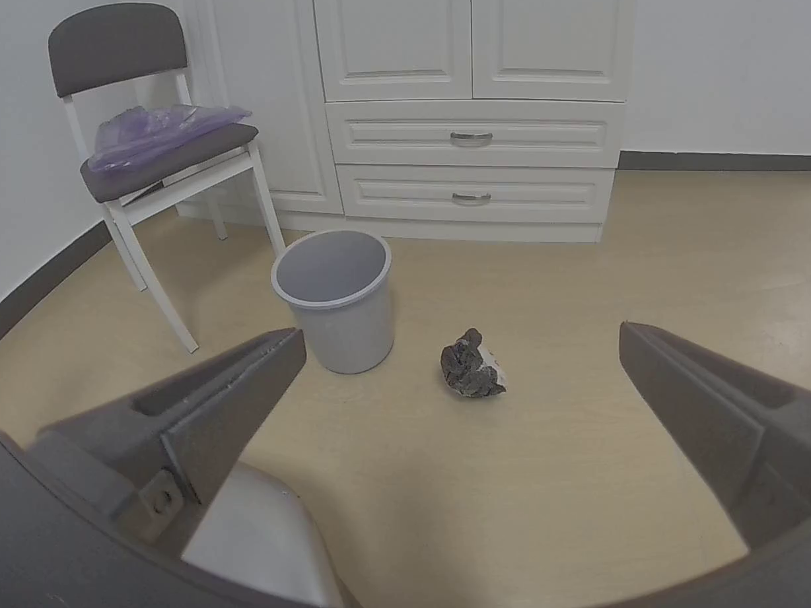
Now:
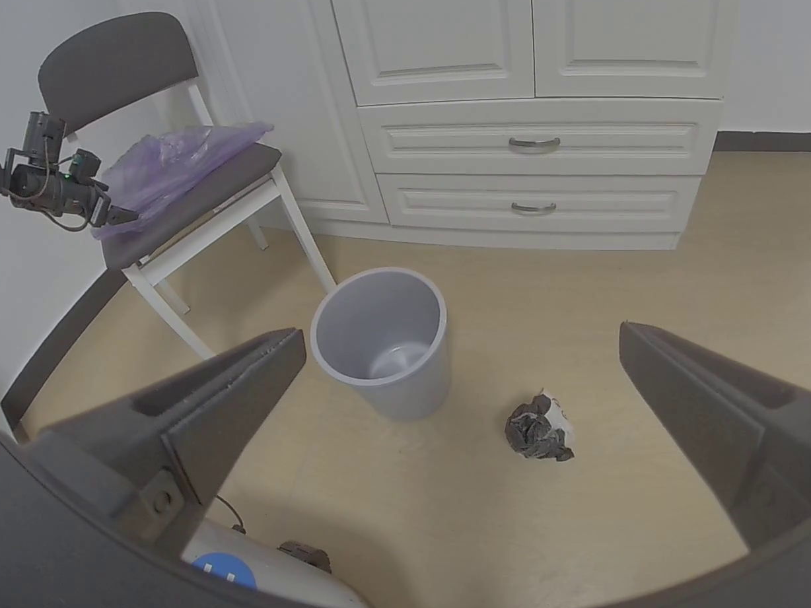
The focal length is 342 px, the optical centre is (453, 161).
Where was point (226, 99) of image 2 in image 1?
[208, 90]
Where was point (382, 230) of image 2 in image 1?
[337, 221]
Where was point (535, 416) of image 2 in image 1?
[466, 345]
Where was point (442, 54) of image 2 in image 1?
[399, 60]
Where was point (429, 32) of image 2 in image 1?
[390, 42]
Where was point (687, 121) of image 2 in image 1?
[598, 120]
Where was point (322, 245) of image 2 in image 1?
[283, 231]
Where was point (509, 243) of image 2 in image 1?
[451, 234]
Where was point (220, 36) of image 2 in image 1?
[213, 34]
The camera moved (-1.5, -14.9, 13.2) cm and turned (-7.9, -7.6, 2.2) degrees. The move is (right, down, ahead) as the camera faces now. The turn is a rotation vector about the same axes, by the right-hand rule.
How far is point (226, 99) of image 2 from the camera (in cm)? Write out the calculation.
Match in image 1: (208, 90)
Lens distortion: too large to triangulate
Depth ≈ 84.4 cm
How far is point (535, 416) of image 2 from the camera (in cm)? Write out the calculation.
Match in image 1: (466, 345)
Lens distortion: too large to triangulate
Depth ≈ 42.6 cm
